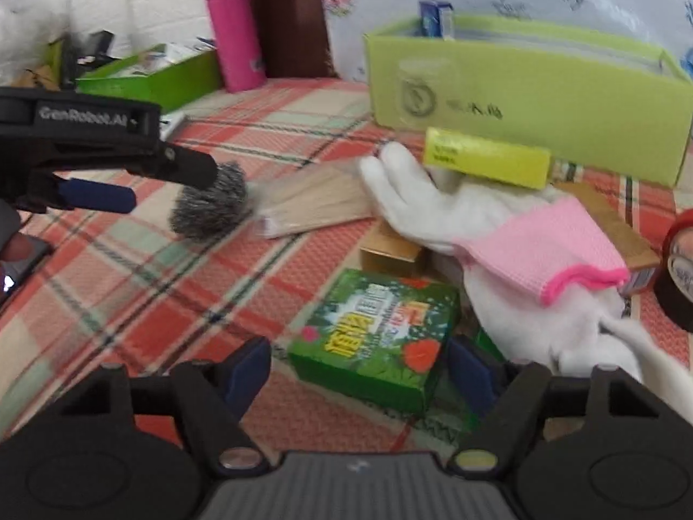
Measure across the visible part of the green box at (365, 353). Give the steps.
Physical span ≈ 5.4 cm
Edge pixels: (352, 397), (391, 276)
Span in the image = √((391 − 352)² + (397 − 276)²) = 127 px
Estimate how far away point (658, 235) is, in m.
0.219
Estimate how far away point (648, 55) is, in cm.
30.4
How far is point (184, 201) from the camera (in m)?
0.249
